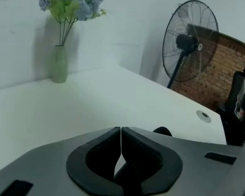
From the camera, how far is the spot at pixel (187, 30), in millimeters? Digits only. 612
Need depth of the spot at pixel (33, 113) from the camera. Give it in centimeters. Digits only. 17
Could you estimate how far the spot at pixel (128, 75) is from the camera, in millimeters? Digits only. 467
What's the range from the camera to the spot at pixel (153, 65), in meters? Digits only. 1.02
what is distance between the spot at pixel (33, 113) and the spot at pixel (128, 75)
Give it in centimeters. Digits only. 41
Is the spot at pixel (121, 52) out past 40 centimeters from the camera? Yes.
